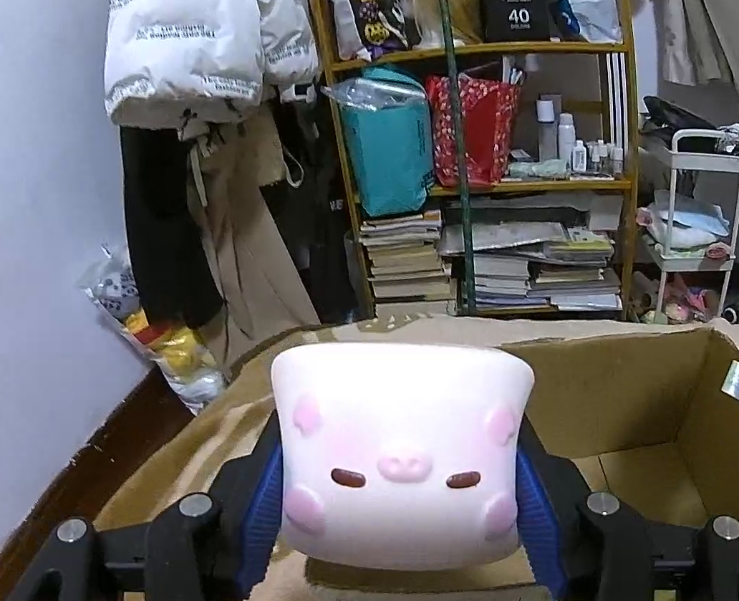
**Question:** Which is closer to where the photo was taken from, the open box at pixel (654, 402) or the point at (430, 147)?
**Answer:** The open box at pixel (654, 402).

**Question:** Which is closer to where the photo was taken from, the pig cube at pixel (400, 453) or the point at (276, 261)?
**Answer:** The pig cube at pixel (400, 453).

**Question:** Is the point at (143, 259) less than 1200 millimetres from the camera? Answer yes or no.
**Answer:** Yes.

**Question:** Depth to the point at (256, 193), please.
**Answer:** 97.4 centimetres.

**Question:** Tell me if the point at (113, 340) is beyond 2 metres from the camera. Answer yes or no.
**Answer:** No.

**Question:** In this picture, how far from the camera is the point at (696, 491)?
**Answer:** 23.1 centimetres.

